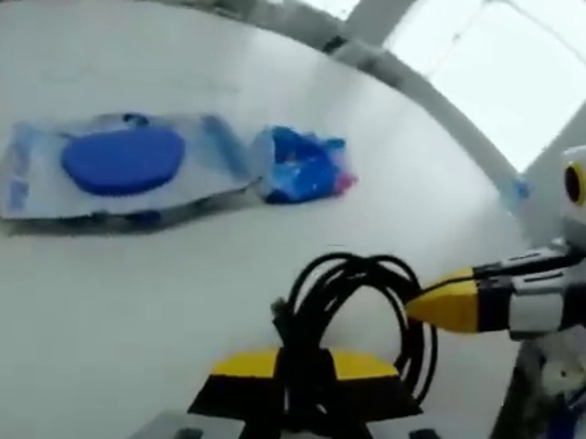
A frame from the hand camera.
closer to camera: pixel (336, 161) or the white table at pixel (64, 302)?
the white table at pixel (64, 302)

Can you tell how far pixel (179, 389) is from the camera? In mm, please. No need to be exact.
123 mm

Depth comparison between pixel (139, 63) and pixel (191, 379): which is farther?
pixel (139, 63)

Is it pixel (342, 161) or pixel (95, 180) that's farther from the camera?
pixel (342, 161)

